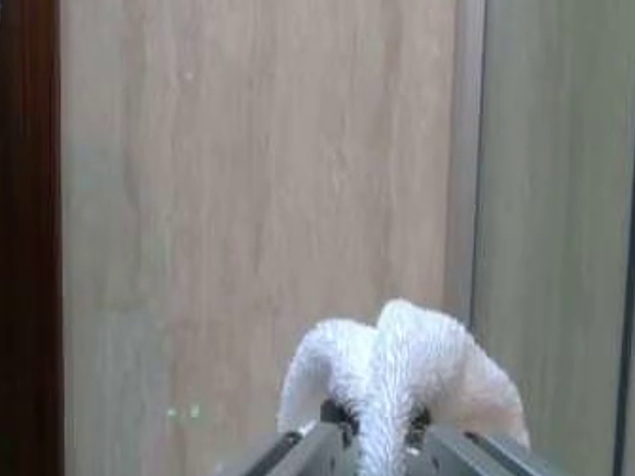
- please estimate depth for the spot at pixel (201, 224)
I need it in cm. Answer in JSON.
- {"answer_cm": 78.5}
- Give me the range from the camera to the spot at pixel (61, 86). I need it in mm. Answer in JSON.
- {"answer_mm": 764}
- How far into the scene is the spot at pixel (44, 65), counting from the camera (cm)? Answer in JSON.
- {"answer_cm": 74.2}
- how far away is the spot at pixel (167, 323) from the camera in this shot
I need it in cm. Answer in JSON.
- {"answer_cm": 79.4}
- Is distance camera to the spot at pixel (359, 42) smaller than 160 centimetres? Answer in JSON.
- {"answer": true}
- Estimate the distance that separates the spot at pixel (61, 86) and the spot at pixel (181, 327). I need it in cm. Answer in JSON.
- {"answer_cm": 26.5}
